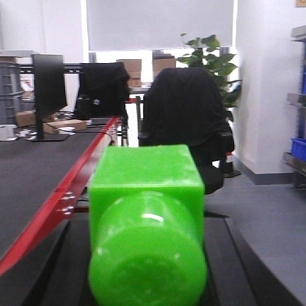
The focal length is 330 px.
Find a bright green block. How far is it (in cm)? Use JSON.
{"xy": [147, 267], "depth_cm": 7.7}
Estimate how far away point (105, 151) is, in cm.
11.5
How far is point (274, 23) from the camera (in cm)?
276.6
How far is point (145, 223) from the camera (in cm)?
7.8
